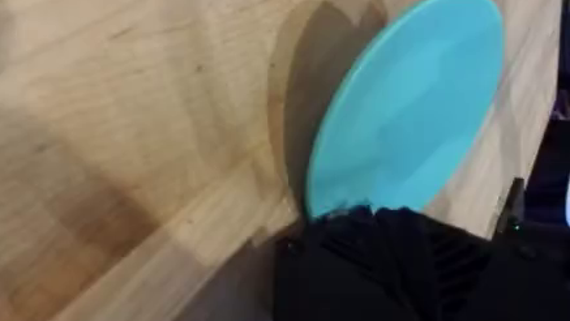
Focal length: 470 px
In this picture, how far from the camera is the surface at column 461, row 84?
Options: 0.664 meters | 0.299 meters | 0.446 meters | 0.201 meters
0.201 meters
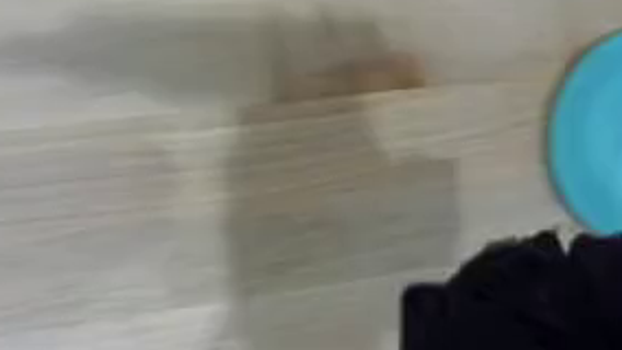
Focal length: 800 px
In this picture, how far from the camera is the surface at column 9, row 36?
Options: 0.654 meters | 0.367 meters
0.367 meters
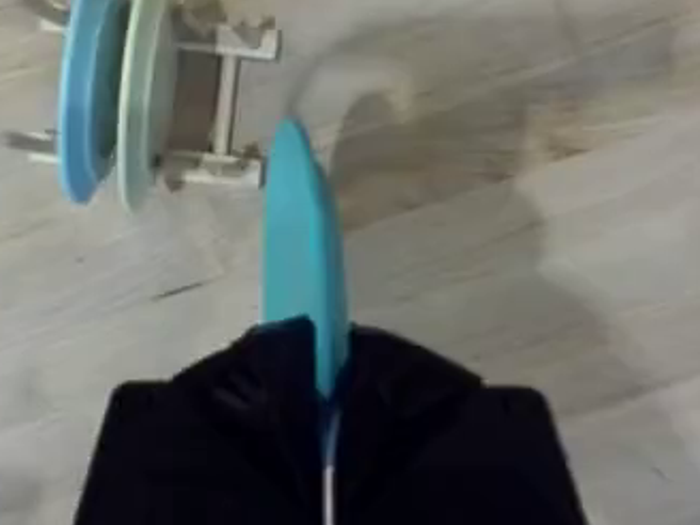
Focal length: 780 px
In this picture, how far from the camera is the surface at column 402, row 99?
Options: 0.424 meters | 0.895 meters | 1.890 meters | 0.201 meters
0.424 meters
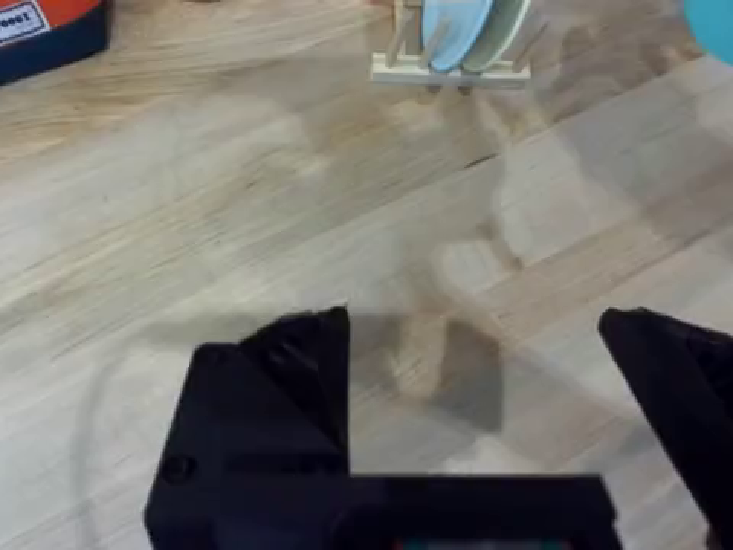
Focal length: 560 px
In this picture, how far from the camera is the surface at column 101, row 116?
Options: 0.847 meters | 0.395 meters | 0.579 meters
0.395 meters
